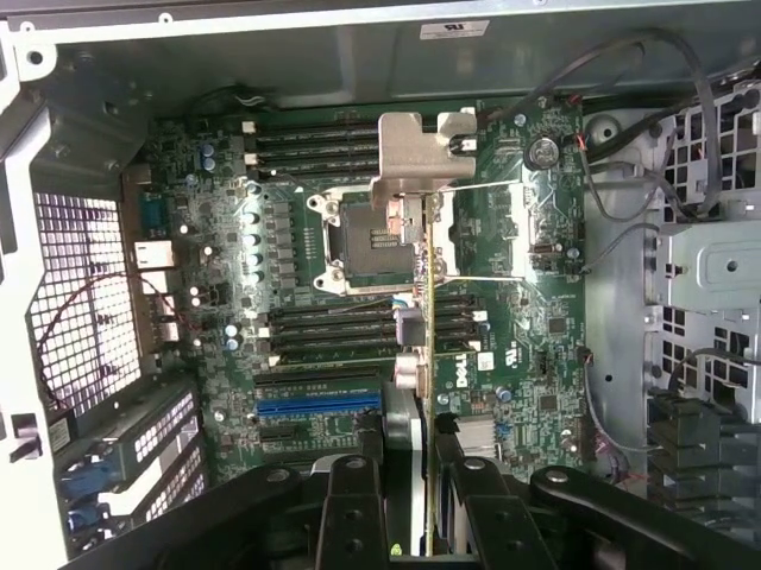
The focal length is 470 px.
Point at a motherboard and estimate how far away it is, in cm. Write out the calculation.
Position in the image: (297, 290)
Endpoints: (172, 297), (583, 288)
Span in pixels = √((583 − 172)² + (297 − 288)²) = 411 px
Actual span ≈ 29.1 cm
Depth = focal length × actual span ÷ span in pixels = 470 × 29.1 ÷ 411 = 33.3 cm
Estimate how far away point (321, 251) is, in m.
0.328
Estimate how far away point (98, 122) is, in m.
0.222
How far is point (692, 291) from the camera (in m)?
0.258
